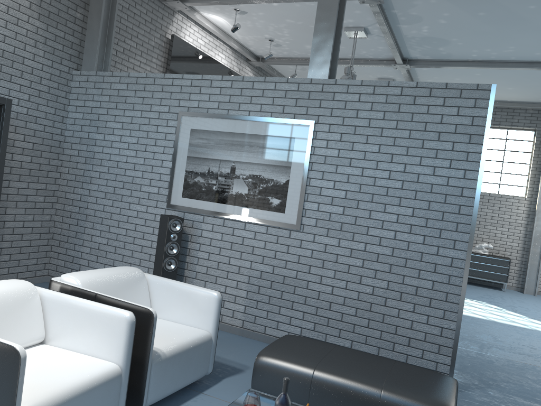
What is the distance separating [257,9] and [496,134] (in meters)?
6.55

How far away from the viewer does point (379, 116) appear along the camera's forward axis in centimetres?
406

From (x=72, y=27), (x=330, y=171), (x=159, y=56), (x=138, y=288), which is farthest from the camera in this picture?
(x=159, y=56)

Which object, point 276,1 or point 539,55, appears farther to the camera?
point 539,55

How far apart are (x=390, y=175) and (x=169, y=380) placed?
2.40 metres

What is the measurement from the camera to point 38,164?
17.1 feet

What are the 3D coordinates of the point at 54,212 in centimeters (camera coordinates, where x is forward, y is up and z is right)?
(551, -11, -254)

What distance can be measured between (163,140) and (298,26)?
11.4 feet

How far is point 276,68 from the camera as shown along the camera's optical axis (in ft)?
32.7

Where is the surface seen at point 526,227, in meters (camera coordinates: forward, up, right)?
(10.03, -0.53, 5.48)

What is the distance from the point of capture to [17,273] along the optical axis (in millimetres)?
5164

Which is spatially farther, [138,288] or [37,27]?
[37,27]

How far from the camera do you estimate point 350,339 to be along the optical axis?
4105 millimetres

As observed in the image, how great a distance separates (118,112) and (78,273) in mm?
2567

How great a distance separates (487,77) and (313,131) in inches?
229

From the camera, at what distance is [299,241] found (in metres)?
4.32

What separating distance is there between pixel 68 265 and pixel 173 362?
10.1 ft

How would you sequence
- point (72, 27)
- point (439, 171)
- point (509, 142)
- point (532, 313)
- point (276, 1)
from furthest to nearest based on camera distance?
point (509, 142) > point (532, 313) > point (276, 1) > point (72, 27) > point (439, 171)

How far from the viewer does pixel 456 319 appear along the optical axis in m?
3.78

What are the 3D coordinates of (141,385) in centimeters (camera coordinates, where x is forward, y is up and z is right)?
(270, -105, -74)

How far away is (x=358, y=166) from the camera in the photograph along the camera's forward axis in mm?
4123

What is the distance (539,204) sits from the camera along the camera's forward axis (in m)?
9.75

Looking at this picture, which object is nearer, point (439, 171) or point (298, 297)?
point (439, 171)
